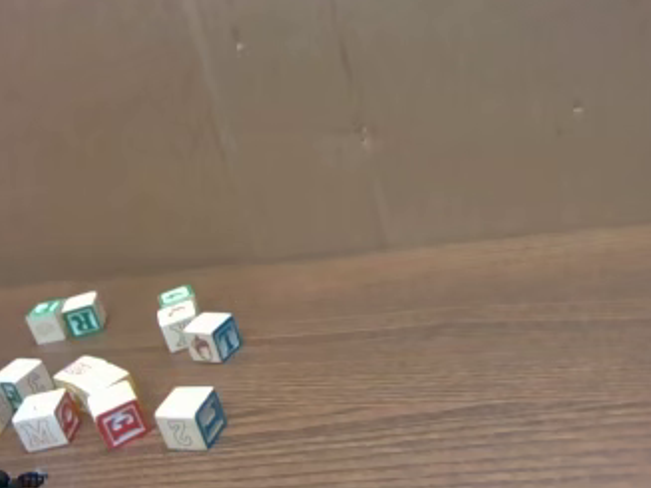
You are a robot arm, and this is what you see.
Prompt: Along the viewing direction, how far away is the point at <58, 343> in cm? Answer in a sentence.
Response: From where the picture was taken, the point at <58, 343> is about 63.4 centimetres away.

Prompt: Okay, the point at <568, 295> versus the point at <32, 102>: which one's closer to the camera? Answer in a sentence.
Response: Checking the point at <568, 295> against the point at <32, 102>, the one with less depth is the point at <568, 295>.

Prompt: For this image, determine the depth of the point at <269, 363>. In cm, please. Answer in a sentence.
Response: Judging by eye, the point at <269, 363> is 50.5 centimetres from the camera.

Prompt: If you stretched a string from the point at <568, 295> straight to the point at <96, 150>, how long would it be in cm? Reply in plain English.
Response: Straight-line distance, the point at <568, 295> to the point at <96, 150>: 51.3 centimetres.

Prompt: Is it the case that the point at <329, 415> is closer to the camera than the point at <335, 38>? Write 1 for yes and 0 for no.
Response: 1

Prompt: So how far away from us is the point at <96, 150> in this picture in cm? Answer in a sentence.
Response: Relative to the camera, the point at <96, 150> sits at a depth of 72.0 centimetres.

